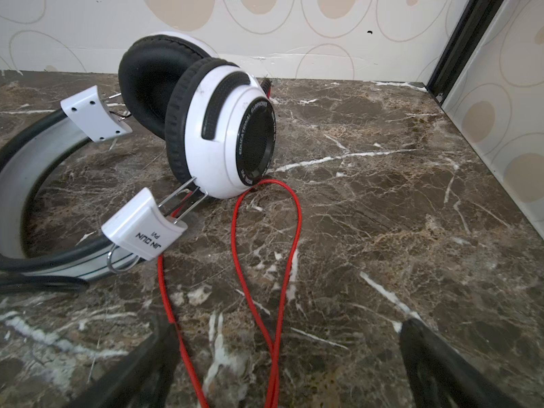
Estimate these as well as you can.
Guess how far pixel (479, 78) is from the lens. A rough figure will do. 13 in.
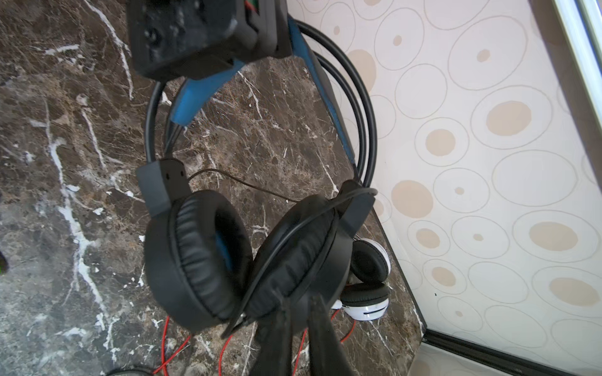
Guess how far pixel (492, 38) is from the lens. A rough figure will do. 14 in.
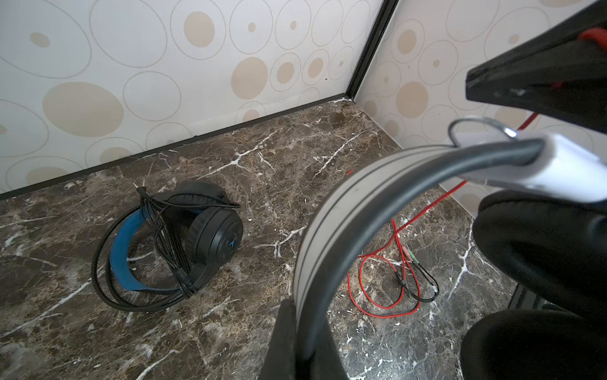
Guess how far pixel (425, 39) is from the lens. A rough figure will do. 24 in.
